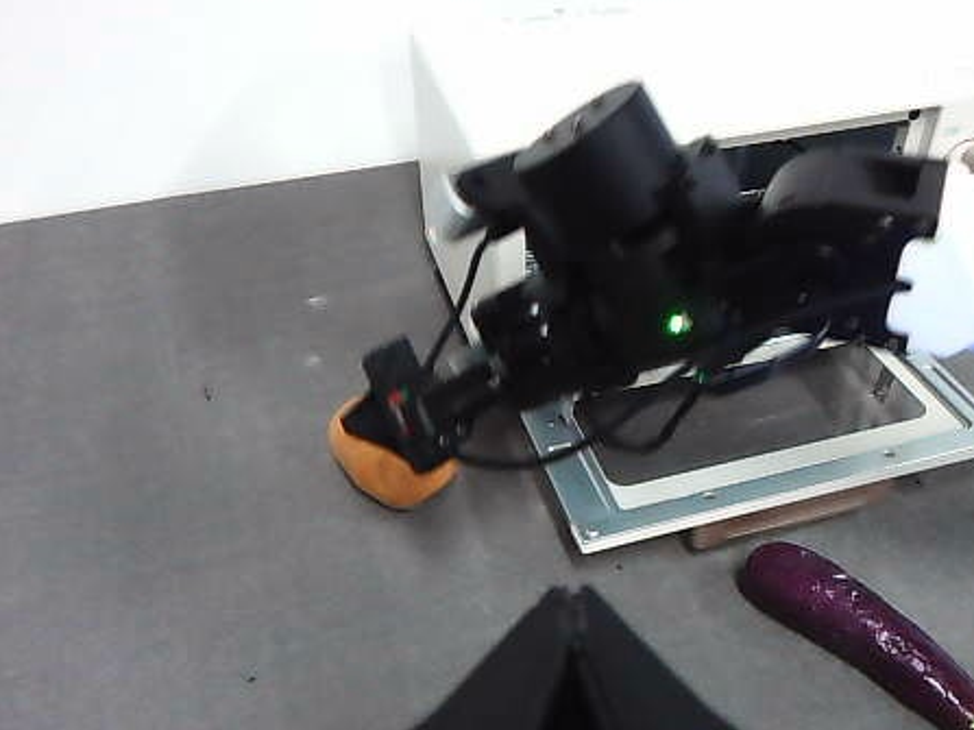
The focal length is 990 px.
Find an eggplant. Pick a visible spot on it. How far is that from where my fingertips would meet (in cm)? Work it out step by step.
Where the fingertips would meet: at (577, 657), depth ~ 12.3 cm
Eggplant: at (798, 587), depth ~ 54.9 cm
Forward = object depth - fingertip depth = 54.9 - 12.3 = 42.6 cm
Right of the fingertips ~ 12.6 cm
Down from the fingertips ~ 6.3 cm
Distance = sqrt(forward**2 + right**2 + down**2) = sqrt(42.6**2 + 12.6**2 + 6.3**2) = 44.9 cm
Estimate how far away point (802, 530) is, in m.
0.618
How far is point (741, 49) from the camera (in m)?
0.650
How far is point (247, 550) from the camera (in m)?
0.597
